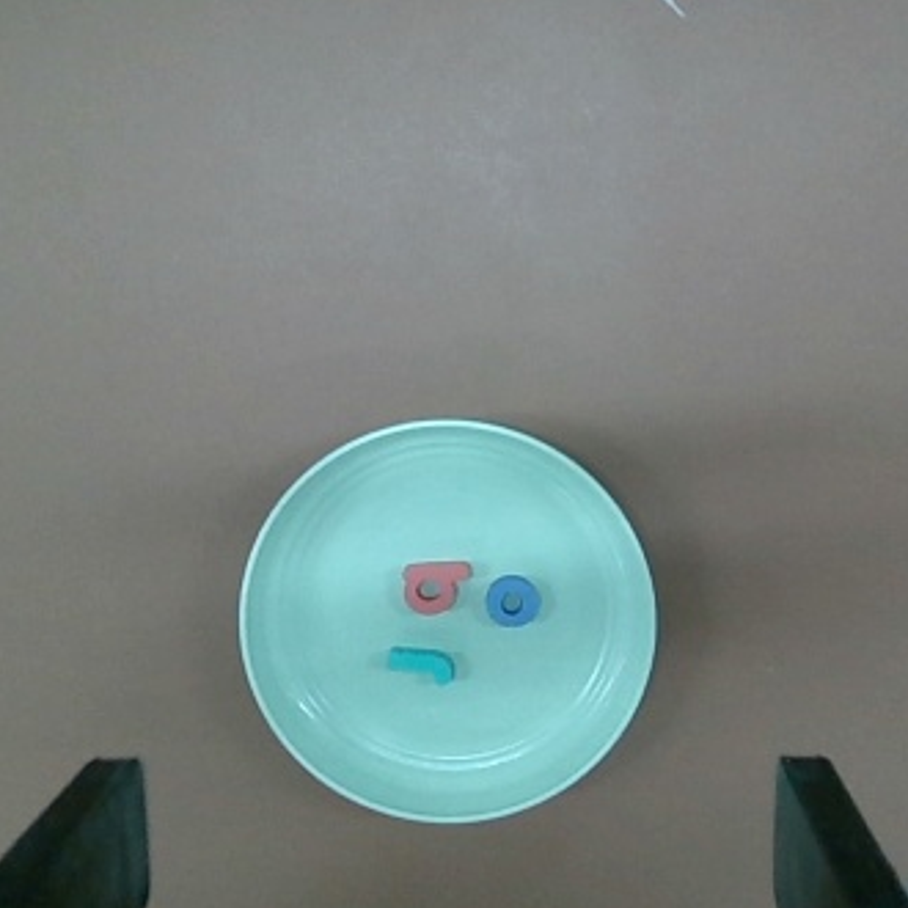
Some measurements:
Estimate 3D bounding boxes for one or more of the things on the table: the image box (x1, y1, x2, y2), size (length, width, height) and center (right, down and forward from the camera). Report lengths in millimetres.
1. mint green plate: [239, 421, 655, 823], [193, 190, 23], [-2, 80, 530] mm

